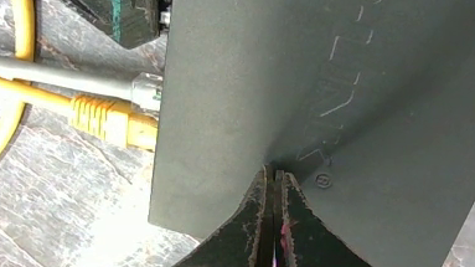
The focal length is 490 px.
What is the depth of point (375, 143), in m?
0.142
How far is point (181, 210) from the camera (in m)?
0.162
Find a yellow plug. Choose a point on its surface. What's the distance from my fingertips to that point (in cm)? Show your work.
Where the fingertips would meet: at (275, 184), depth ≈ 14.9 cm
Yellow plug: at (112, 121), depth ≈ 16.2 cm
Ahead = object depth - fingertip depth = 16.2 - 14.9 = 1.3 cm
Right of the fingertips ≈ -5.5 cm
Down from the fingertips ≈ -1.9 cm
Straight-line distance = sqrt(ahead^2 + right^2 + down^2) = sqrt(1.3^2 + (-5.5)^2 + (-1.9)^2) = 6.0 cm
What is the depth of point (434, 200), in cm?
14.7
